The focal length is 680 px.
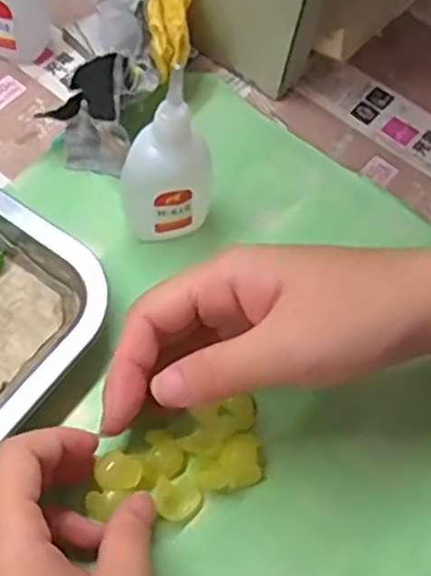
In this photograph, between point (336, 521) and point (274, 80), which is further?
point (274, 80)

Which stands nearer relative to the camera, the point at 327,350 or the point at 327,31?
the point at 327,350

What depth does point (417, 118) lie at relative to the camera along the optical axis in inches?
16.13

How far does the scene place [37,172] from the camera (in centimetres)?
36.8

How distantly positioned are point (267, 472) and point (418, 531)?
0.222ft

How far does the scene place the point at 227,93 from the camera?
1.325 ft

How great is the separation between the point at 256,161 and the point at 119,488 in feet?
0.64

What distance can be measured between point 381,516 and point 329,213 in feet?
0.51

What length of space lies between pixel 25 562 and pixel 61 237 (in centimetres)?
16.2

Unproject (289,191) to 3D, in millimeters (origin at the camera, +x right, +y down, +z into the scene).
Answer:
(38, -50, 378)

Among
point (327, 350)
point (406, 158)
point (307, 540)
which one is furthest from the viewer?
point (406, 158)

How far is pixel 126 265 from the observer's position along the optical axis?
0.34 metres

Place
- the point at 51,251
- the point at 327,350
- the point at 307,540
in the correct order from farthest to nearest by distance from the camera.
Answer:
the point at 51,251 → the point at 307,540 → the point at 327,350

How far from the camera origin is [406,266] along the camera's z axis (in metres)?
0.26

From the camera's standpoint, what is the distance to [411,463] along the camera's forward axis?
31.1 centimetres

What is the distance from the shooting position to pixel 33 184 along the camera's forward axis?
14.35 inches

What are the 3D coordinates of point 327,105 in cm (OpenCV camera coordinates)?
(6.1, -10.1, 41.1)

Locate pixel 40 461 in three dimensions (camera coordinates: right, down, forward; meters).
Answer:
(-0.065, 0.064, 0.245)

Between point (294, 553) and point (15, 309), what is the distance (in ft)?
0.56

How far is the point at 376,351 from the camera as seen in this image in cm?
24.6

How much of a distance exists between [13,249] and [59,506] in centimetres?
13.0

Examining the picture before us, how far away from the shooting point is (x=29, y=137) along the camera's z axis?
378 millimetres
